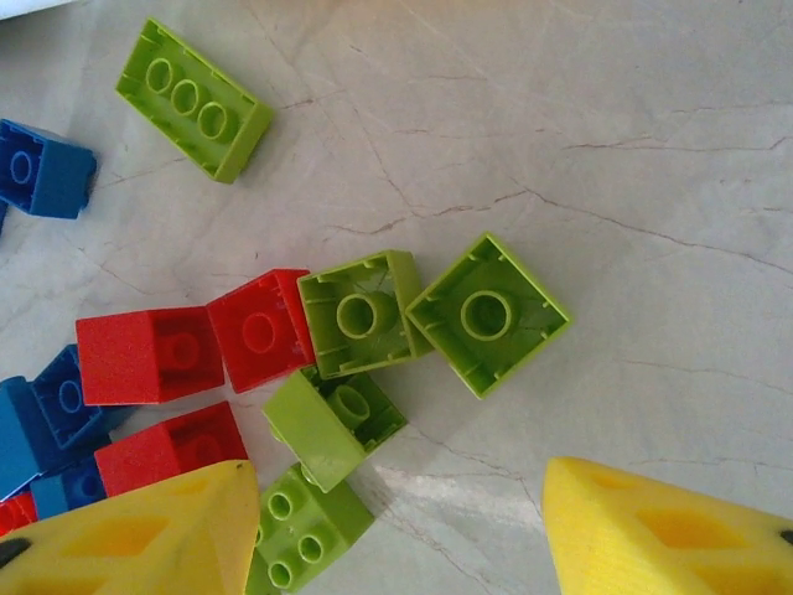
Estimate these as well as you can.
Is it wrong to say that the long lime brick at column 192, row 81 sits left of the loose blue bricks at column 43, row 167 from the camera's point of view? yes
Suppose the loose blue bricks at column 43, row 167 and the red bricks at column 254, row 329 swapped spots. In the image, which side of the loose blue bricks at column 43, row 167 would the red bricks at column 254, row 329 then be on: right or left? left
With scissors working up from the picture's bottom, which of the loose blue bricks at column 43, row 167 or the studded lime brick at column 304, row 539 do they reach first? the studded lime brick
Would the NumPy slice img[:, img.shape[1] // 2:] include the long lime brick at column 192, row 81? no
